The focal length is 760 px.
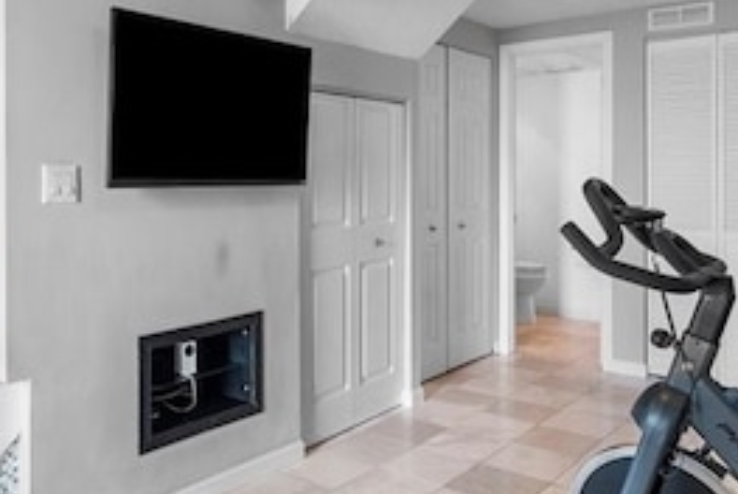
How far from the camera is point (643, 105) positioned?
5032mm

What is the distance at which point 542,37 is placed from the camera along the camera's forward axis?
5341 millimetres

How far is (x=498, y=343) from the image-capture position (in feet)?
19.0

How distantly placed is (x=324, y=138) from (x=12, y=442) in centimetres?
195

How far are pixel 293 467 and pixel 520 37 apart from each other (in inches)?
136

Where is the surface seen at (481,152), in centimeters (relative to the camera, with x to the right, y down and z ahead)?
(75, -68, 537)

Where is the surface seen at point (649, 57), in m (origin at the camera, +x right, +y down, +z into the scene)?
(1.77, -1.24, 4.98)

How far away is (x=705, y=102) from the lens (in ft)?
15.9

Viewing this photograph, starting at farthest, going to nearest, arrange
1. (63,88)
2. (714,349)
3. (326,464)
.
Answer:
(326,464) → (63,88) → (714,349)

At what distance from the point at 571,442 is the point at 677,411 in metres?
1.99

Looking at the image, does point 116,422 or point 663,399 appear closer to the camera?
point 663,399

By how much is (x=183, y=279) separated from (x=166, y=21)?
3.26 feet

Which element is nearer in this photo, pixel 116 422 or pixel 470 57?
pixel 116 422

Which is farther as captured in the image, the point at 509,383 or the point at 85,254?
the point at 509,383

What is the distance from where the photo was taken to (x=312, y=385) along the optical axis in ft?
12.4

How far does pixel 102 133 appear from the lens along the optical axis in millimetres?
2551

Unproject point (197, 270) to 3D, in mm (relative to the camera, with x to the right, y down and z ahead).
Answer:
(-694, 85, 2975)

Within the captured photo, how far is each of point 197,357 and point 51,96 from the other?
128 cm

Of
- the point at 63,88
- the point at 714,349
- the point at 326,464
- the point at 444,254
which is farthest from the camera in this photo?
the point at 444,254

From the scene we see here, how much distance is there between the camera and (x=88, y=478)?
2.65 meters

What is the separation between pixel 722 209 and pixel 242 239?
3.16m

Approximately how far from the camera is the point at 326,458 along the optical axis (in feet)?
11.9

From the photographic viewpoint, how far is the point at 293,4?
3.21 metres
